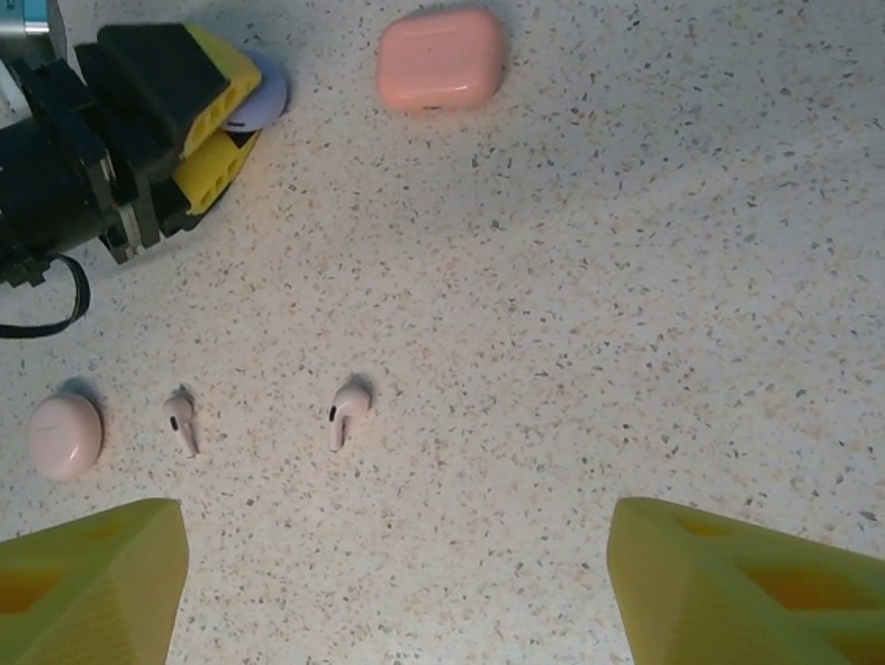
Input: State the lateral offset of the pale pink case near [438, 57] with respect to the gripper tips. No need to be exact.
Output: Best guess: 20 mm right.
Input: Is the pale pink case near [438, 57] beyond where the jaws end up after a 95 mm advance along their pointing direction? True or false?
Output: True.
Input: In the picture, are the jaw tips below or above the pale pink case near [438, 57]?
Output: In the picture, the jaw tips are below the pale pink case near [438, 57].
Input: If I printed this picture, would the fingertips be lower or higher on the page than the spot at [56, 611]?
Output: In the picture, the fingertips appear higher than the spot at [56, 611].
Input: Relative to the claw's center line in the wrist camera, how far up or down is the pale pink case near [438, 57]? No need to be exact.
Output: Nudge it 50 mm up.
